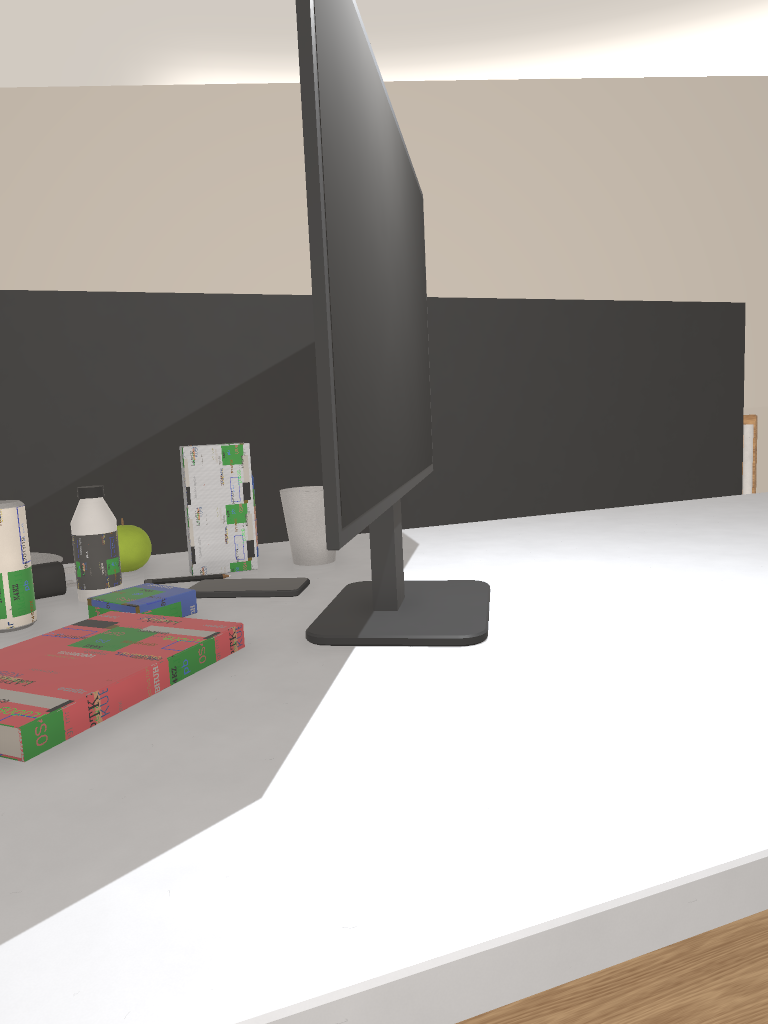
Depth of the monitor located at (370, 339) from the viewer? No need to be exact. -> About 545 mm.
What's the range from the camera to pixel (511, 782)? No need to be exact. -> About 393 mm.
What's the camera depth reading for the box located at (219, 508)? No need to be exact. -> About 979 mm.
